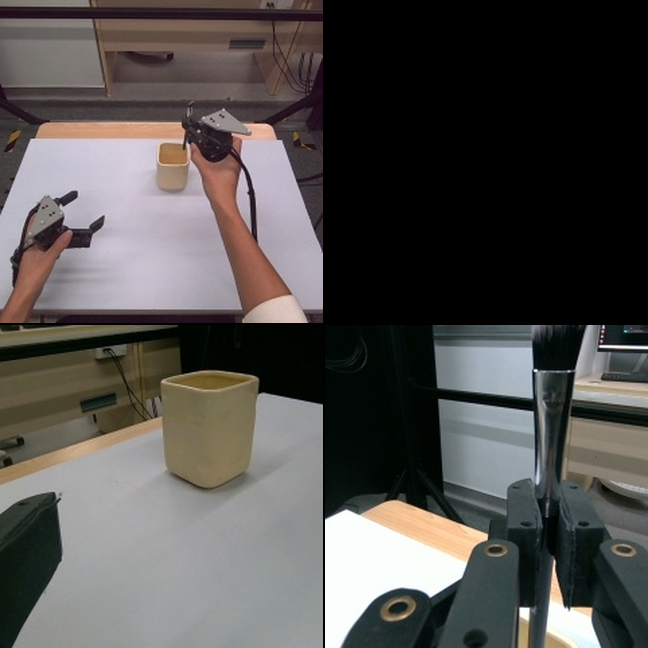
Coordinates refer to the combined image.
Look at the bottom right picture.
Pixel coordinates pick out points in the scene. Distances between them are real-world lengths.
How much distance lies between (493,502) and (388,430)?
691 millimetres

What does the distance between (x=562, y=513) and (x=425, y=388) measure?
137.9cm

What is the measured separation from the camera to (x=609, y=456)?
129.3cm

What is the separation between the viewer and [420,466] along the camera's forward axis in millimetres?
1586

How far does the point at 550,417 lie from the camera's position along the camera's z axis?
0.268 feet

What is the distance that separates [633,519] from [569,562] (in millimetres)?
1724

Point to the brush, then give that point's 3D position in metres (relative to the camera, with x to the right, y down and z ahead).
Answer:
(551, 399), at (0.018, -0.024, 0.080)

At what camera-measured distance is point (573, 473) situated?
153.2cm

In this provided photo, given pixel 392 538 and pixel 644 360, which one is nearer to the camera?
pixel 392 538

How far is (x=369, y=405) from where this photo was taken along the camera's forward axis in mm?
1448

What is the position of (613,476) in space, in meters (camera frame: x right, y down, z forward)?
(0.603, -0.048, 1.325)

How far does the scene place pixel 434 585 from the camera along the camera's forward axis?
38.8 centimetres

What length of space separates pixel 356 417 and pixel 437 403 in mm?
373

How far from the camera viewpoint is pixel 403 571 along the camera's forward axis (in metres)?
0.41

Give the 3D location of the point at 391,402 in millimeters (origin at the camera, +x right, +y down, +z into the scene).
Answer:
(-453, -407, 1464)

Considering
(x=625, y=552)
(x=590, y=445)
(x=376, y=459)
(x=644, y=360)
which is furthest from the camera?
(x=644, y=360)

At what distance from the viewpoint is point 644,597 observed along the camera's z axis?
53 millimetres

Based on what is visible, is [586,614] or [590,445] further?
[590,445]
